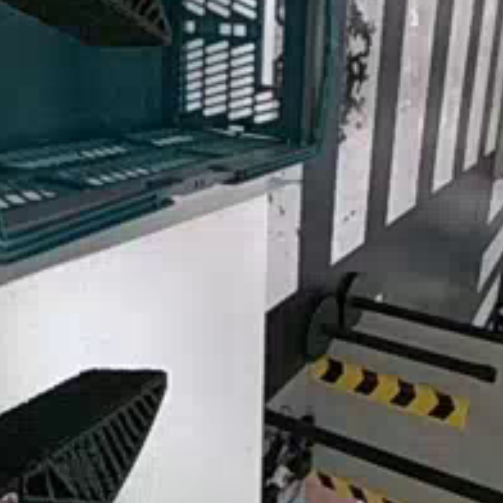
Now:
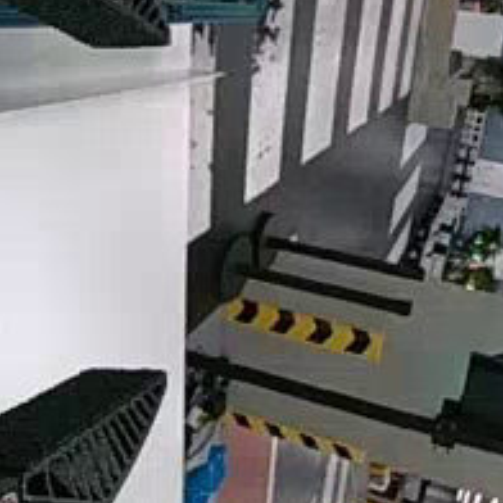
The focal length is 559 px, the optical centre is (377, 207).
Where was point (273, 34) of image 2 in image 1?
[358, 104]
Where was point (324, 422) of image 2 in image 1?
[405, 492]
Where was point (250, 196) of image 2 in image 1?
[336, 258]
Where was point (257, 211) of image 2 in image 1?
[344, 272]
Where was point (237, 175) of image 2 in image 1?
[324, 239]
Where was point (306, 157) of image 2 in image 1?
[391, 219]
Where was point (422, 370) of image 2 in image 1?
out of view
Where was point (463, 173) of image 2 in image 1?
out of view
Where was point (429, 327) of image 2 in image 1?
out of view
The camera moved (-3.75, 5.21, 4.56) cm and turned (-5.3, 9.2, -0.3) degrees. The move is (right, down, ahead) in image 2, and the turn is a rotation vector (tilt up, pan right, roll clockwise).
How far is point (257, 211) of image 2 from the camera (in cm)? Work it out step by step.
Match in image 1: (344, 272)
Lens distortion: small
Corrected for the turn = (344, 272) rotated by (5.3, -9.2, 0.3) degrees = (253, 220)
Shift in y = 220 - 211 = 9 px, too small to triangulate
Depth ≈ 287.1 cm
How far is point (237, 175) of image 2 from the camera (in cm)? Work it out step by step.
Match in image 1: (324, 239)
Lens distortion: small
Corrected for the turn = (324, 239) rotated by (5.3, -9.2, 0.3) degrees = (231, 187)
Shift in y = 187 - 175 = 12 px
Pixels from centre = 187 - 207 = -20 px
Depth = (focal length · move down - pixels from centre · move ahead) / shift = (559 · 5.21 - (-20) · 4.56) / 12 = (2912.39 - (-91.2)) / 12 = 3003.59 / 12 = 250.3 cm
